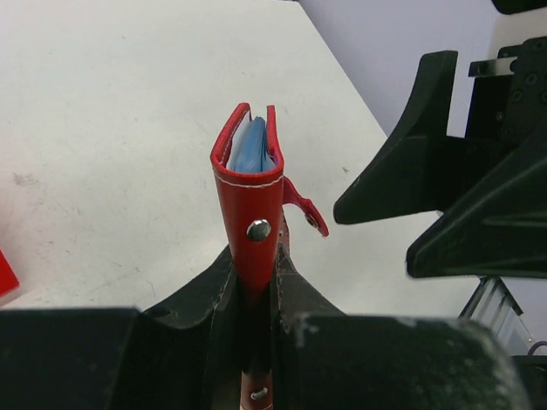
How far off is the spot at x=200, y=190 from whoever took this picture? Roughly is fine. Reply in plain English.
That's 42 centimeters.
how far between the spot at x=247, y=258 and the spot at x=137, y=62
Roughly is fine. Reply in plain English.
I get 44 centimeters.
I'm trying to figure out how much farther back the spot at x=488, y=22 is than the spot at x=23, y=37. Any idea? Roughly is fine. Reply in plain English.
That's about 19 centimeters.
